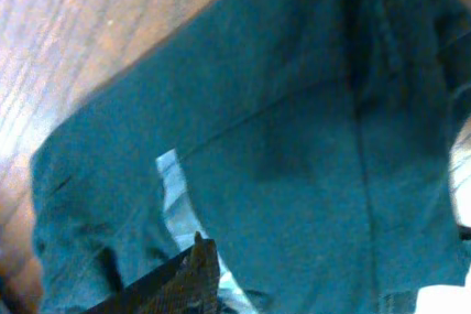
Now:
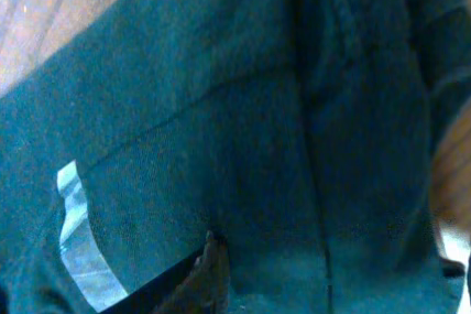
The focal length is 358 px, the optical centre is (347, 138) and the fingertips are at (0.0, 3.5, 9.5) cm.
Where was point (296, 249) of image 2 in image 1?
[347, 218]
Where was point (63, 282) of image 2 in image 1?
[165, 242]
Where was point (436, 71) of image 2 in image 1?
[457, 79]
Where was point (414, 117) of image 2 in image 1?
[439, 116]
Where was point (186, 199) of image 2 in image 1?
[263, 180]
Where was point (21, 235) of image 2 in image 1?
[125, 207]
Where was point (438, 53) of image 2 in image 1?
[459, 66]
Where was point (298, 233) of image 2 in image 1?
[349, 205]
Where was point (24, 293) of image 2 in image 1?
[133, 251]
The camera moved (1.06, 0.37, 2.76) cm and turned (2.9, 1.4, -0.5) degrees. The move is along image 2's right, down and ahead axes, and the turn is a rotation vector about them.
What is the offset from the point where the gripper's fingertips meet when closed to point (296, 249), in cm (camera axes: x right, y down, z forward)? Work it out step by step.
In image 1: (347, 218)
Lens distortion: small
Without the rotation = (347, 218) rotated by (-2.9, -1.4, 0.5) degrees = (337, 237)
Shift in x = 337 - 296 = 41 px
Pixels from centre = 337 - 347 = -10 px
Depth = (focal length * move right - pixels from centre * move ahead) / shift = (358 * 1.06 - (-10) * 2.76) / 41 = (379.48 - (-27.6)) / 41 = 407.08 / 41 = 9.9 cm
Right of the camera = (x - centre x) * depth / focal length = (296 - 347) * 9.9 / 358 = -1.4 cm
Down from the camera = (y - centre y) * depth / focal length = (249 - 138) * 9.9 / 358 = 3.1 cm
From the fingertips = (right, down, depth) - fingertips = (-1.4, 3.1, 9.9) - (0.0, 3.5, 9.5) = (-1.4, -0.4, 0.4) cm
Between the fingers? maybe
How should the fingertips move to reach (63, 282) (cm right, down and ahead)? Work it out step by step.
In image 1: (165, 242)
Lens distortion: small
Without the rotation = (165, 242) rotated by (-2.9, -1.4, 0.5) degrees = (150, 262)
Shift in x = 150 - 63 = 87 px
Pixels from centre = 150 - 347 = -197 px
Depth = (focal length * move right - pixels from centre * move ahead) / shift = (358 * 1.06 - (-197) * 2.76) / 87 = (379.48 - (-543.72)) / 87 = 923.2 / 87 = 10.6 cm
Right of the camera = (x - centre x) * depth / focal length = (63 - 347) * 10.6 / 358 = -8.4 cm
Down from the camera = (y - centre y) * depth / focal length = (282 - 138) * 10.6 / 358 = 4.3 cm
From the fingertips = (right, down, depth) - fingertips = (-8.4, 4.3, 10.6) - (0.0, 3.5, 9.5) = (-8.4, 0.8, 1.1) cm
Between the fingers? no
